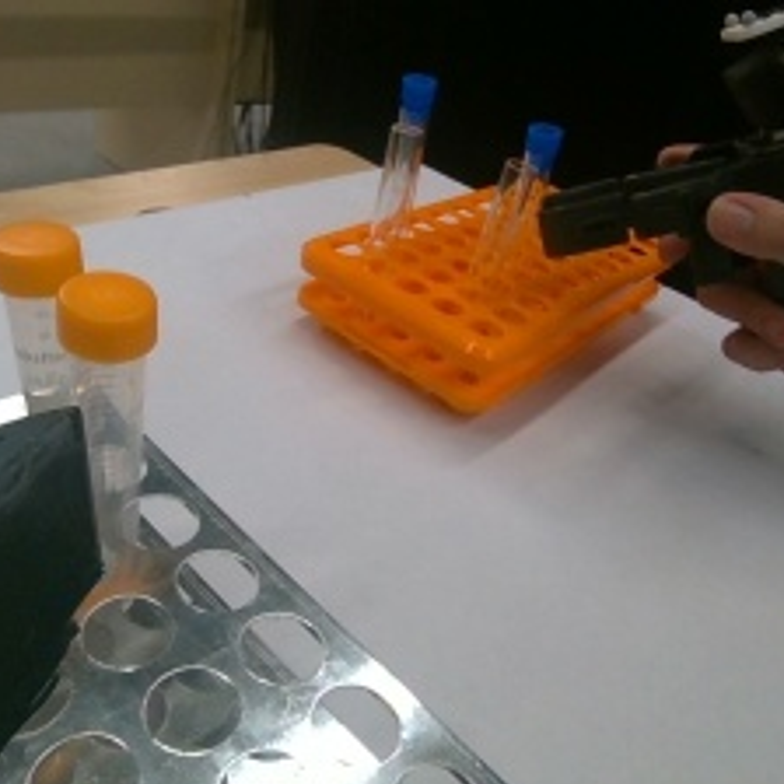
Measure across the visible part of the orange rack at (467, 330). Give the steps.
Real size ~ 16.6 cm
Edge pixels: (304, 243), (590, 339)
Size in pixels = sqrt((590 - 304)**2 + (339 - 243)**2) = 302 px
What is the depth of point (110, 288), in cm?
16.5
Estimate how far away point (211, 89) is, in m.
1.790
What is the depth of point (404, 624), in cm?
27.1
